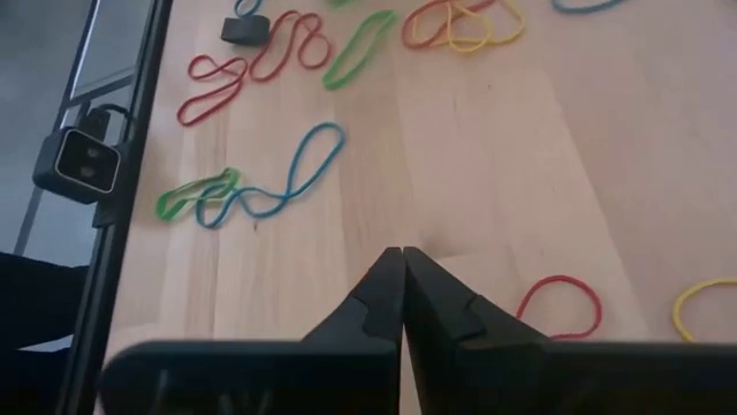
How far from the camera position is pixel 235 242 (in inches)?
10.07

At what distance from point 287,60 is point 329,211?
15.0 cm

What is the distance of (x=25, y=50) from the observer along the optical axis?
7.877 ft

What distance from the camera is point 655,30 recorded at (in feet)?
0.705

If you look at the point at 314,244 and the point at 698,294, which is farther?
the point at 314,244

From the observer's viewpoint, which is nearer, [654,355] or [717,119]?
[654,355]

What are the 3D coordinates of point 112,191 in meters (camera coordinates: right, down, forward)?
(-0.208, -0.012, 0.304)

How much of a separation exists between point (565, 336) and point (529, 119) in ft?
0.398

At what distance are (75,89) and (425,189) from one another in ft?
8.220

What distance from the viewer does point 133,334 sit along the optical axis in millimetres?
254

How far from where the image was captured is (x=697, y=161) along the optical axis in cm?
18.2

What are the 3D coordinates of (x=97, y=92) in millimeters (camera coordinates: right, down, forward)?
(-1412, -594, 1939)

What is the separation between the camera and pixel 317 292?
8.74 inches

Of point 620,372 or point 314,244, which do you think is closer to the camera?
point 620,372

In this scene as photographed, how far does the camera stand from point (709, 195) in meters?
0.175

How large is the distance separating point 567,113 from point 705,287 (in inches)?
4.25

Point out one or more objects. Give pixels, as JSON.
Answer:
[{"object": "red band", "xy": [559, 306]}]

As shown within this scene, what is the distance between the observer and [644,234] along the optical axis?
0.582ft
